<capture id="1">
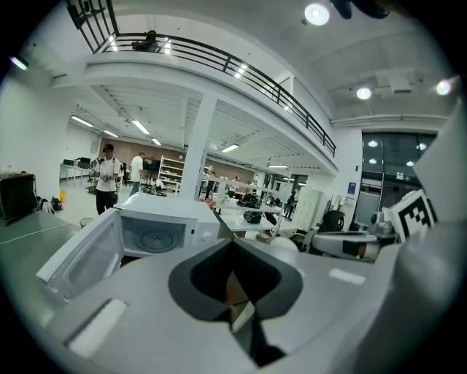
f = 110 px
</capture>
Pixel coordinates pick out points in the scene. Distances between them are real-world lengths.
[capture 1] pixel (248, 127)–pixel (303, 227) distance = 14.3 feet
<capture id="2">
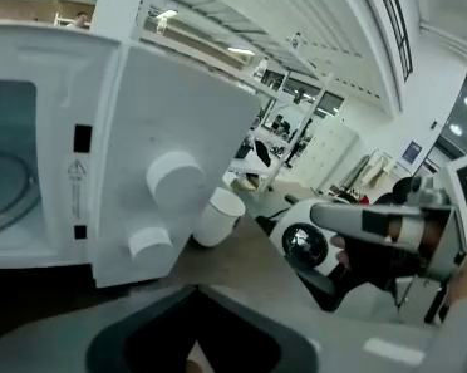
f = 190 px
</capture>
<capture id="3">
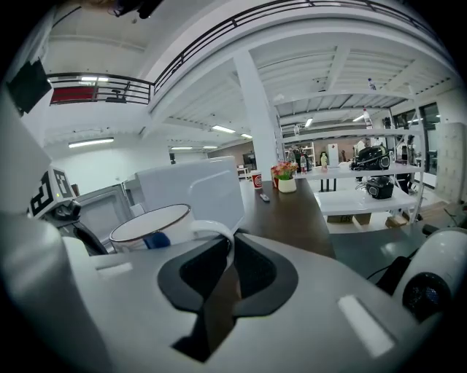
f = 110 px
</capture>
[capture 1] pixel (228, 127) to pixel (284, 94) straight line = 5.4 feet
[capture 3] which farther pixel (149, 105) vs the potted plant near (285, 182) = pixel (149, 105)
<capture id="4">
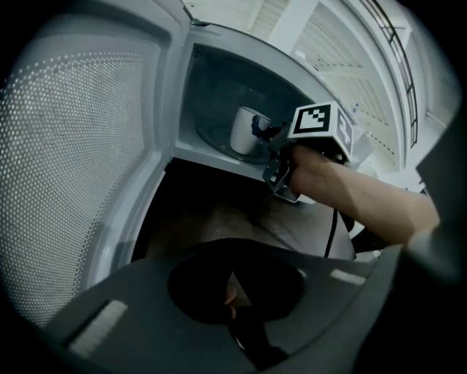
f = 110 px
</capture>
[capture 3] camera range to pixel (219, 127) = 10.1 feet
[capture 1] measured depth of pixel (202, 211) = 1.7 feet
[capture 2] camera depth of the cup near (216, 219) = 0.9 feet
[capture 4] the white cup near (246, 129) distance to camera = 0.7 feet
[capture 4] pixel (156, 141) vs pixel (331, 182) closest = pixel (331, 182)
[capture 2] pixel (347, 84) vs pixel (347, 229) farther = pixel (347, 84)
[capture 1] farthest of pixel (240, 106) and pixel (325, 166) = pixel (325, 166)
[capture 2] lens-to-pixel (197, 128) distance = 0.4 feet
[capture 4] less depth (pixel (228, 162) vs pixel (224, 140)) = pixel (228, 162)
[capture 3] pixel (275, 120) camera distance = 3.2 feet
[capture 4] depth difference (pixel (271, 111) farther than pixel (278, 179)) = 0.5 feet
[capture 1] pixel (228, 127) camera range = 8.8 feet
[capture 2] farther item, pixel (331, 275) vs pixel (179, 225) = pixel (331, 275)
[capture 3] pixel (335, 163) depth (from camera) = 12.9 feet
